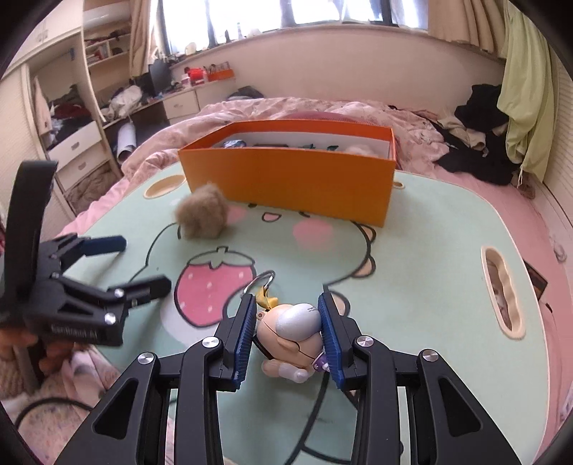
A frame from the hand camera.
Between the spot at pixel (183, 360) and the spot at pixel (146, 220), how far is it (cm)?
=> Around 22.4 cm, point to point.
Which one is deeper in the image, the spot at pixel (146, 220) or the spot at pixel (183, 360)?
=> The farther one is the spot at pixel (146, 220).
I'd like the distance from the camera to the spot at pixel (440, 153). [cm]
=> Somewhere near 61.6 cm.
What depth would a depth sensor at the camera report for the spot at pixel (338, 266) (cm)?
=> Around 15.3 cm.
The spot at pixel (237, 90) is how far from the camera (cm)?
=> Roughly 101.0 cm.
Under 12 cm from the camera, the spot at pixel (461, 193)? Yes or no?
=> no
